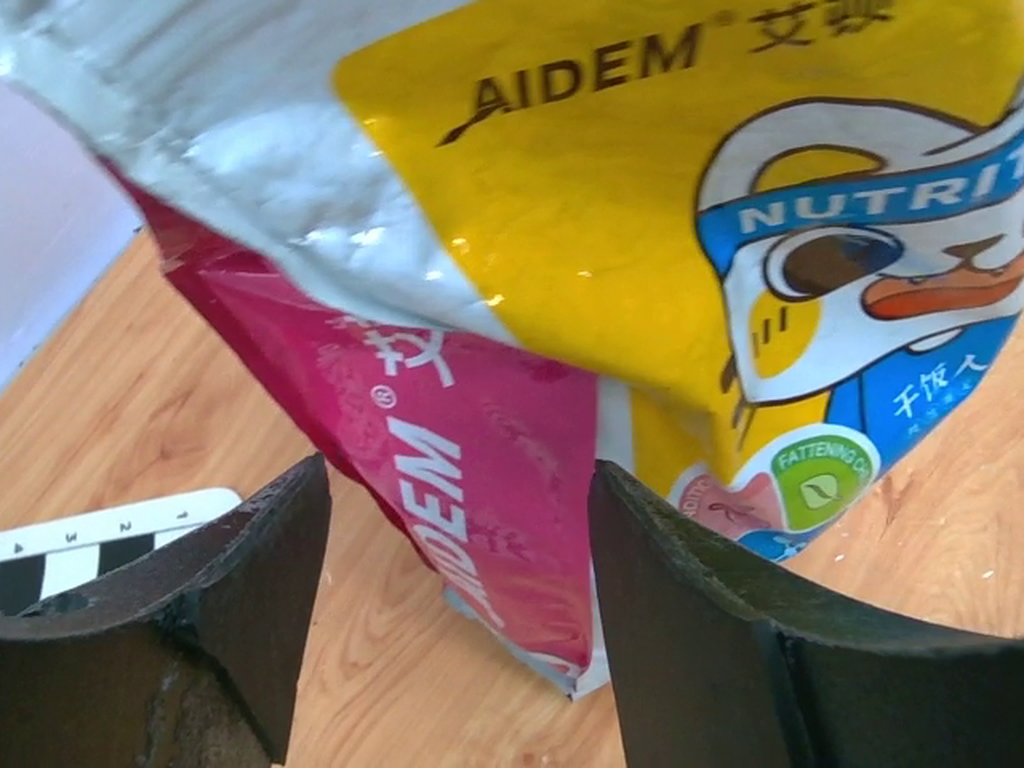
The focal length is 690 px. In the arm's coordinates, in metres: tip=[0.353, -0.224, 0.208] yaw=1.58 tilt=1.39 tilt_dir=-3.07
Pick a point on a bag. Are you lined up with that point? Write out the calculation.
Bag: at (568, 232)
Where the gripper would land if it went straight down: (484, 501)
Gap right in the image ≈ 0.033 m
Gap up in the image ≈ 0.019 m
Image right, in the arm's axes = (cos(yaw), sin(yaw)) = (cos(1.58), sin(1.58)) = (-0.009, 1.000)
Image up, in the arm's axes = (-sin(yaw), cos(yaw)) = (-1.000, -0.009)
Move = gap right × image right + gap up × image up = 0.033 × (-0.009, 1.000) + 0.019 × (-1.000, -0.009) = (-0.019, 0.033) m
Goal = tip + move = (0.353, -0.224) + (-0.019, 0.033) = (0.334, -0.191) m
Length of the move = √((-0.019)² + 0.033²) = 0.038 m
Lined up (within 0.02 m)? 0.038 ≥ 0.02, so no
